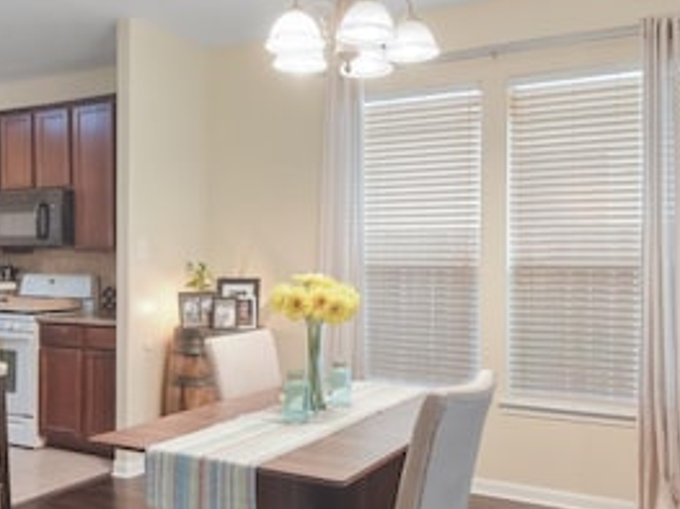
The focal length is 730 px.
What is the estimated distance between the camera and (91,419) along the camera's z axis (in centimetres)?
460

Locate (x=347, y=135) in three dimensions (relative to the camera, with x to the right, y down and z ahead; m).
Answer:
(0.03, -0.70, 4.32)

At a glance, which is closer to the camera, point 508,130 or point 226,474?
point 226,474

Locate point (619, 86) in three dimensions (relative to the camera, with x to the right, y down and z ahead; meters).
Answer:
(1.40, -0.85, 3.86)

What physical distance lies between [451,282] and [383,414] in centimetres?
186

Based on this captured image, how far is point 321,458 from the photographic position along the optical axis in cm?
194

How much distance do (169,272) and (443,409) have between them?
10.5ft

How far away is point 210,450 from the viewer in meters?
1.96

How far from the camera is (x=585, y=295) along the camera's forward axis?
3.91 meters

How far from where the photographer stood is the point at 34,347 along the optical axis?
4807mm

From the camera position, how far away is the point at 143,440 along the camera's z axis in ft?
6.70

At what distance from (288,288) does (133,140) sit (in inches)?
93.7

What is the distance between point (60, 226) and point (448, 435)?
4.10 m

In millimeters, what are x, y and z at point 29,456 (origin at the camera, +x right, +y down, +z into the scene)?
(-2034, 1316, 4603)

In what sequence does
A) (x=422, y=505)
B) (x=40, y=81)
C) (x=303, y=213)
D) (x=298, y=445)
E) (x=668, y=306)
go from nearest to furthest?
1. (x=422, y=505)
2. (x=298, y=445)
3. (x=668, y=306)
4. (x=303, y=213)
5. (x=40, y=81)

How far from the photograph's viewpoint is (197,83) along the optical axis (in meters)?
4.87

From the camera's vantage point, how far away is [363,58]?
7.99 ft

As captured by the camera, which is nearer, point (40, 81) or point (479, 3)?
point (479, 3)

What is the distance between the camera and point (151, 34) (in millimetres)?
4474

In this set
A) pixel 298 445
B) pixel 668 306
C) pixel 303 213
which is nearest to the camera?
pixel 298 445

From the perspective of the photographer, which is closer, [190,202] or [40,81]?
[190,202]

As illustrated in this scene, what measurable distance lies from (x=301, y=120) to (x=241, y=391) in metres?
2.22

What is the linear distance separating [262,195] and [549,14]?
1.98 meters
